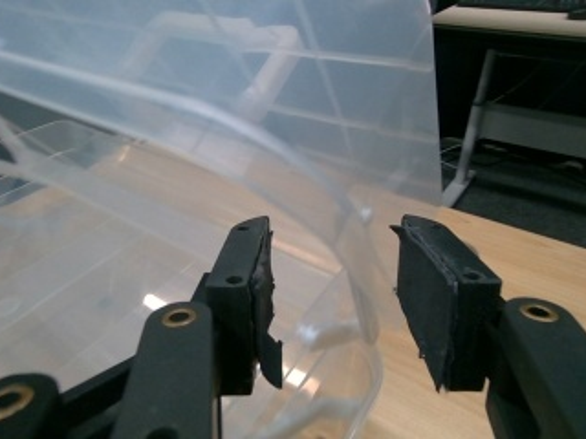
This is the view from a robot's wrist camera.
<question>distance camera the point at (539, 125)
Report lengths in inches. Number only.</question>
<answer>58.2</answer>
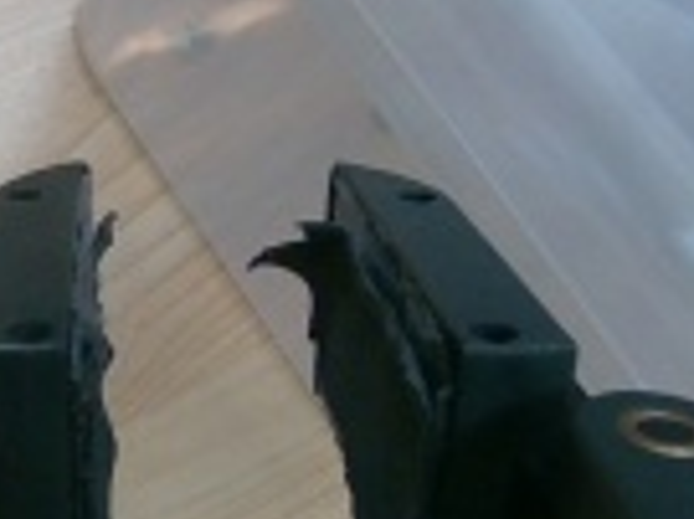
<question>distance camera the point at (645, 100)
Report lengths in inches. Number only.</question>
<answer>6.1</answer>
